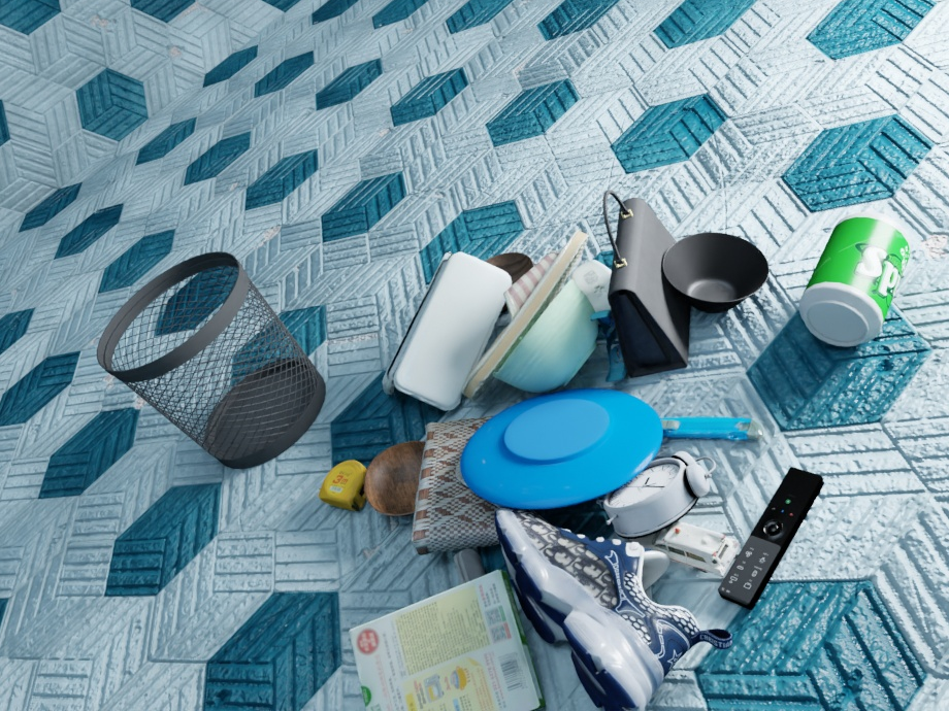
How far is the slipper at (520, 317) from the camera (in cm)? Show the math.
Edge pixels: (586, 234), (465, 397)
Physical size across the view ≈ 26.0 cm
Size in the image = √((586 - 465)² + (397 - 234)²) = 203 px
Focal length ≈ 950 px
Depth = focal length × physical size / size in the image = 950 × 26.0 / 203 = 121.7 cm
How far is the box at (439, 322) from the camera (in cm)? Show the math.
Edge pixels: (481, 260), (417, 399)
Physical size across the view ≈ 20.6 cm
Size in the image = √((481 - 417)² + (399 - 260)²) = 153 px
Depth = focal length × physical size / size in the image = 950 × 20.6 / 153 = 127.9 cm
